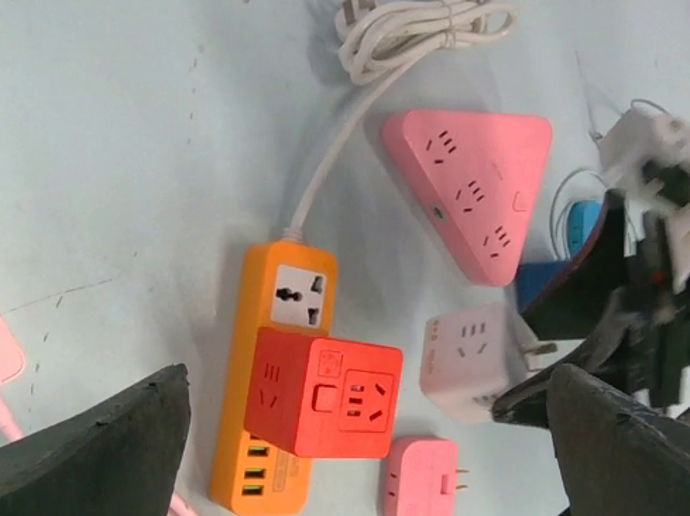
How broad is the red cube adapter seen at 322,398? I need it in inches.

approximately 3.1 inches

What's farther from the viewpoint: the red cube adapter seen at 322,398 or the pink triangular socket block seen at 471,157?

the pink triangular socket block

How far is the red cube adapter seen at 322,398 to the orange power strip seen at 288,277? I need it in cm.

approximately 8.8 centimetres

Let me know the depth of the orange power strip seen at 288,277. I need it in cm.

approximately 35.5 centimetres

